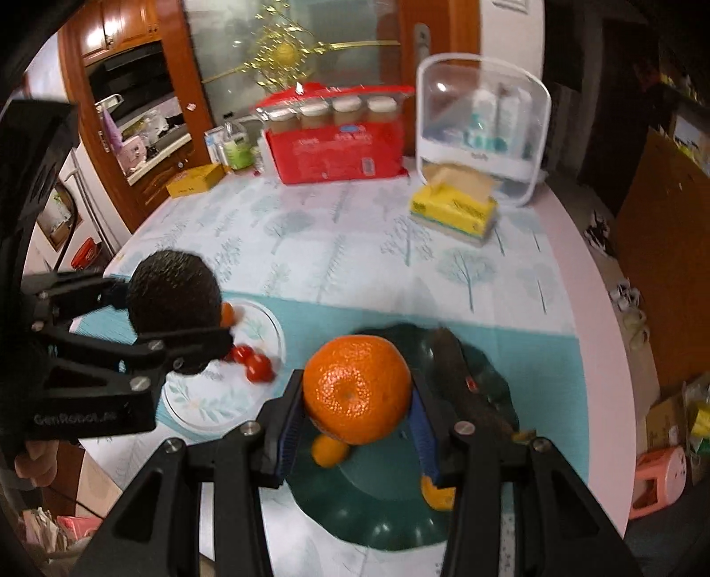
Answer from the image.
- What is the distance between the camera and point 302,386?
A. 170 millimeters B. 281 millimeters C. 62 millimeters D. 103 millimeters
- D.
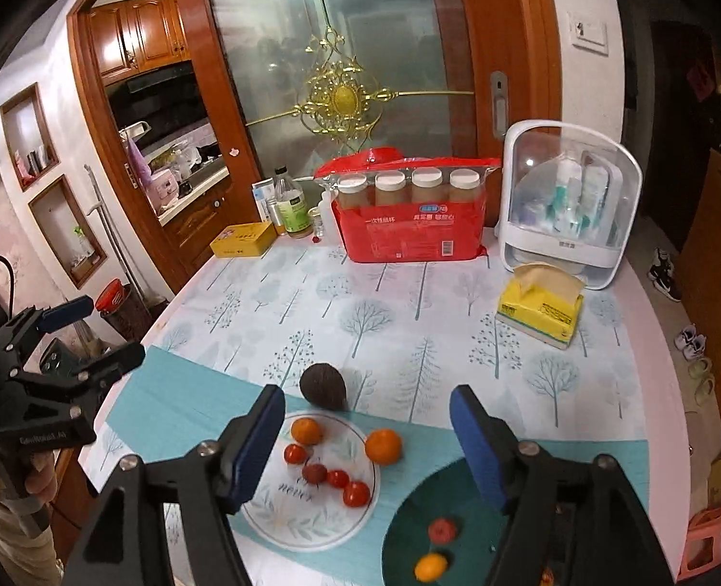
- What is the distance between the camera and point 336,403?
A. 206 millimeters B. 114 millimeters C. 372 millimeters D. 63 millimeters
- C.
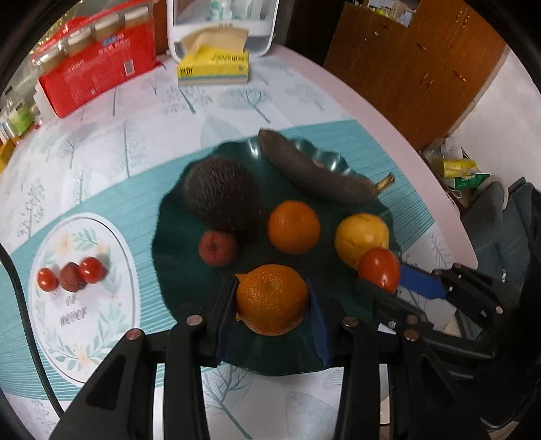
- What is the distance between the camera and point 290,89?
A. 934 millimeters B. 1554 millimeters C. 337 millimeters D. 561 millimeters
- C.
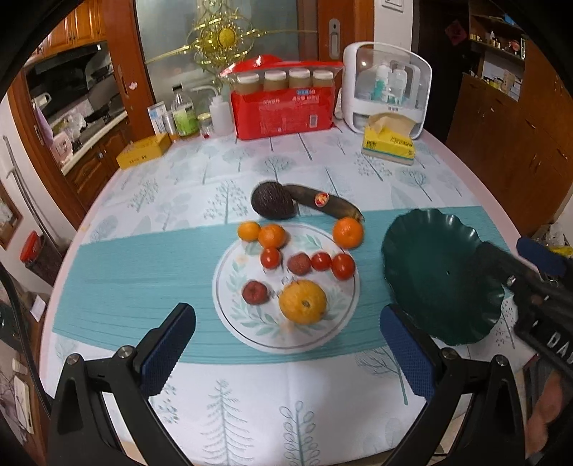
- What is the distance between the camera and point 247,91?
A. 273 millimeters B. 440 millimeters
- B.
